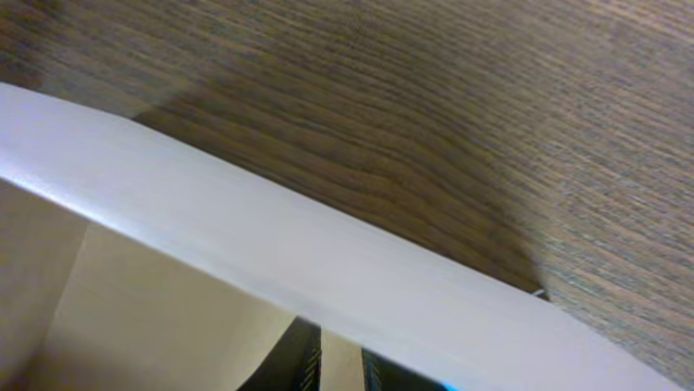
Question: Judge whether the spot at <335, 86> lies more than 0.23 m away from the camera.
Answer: No

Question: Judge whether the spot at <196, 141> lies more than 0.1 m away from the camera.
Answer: Yes

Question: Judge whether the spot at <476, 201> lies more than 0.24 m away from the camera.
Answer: No

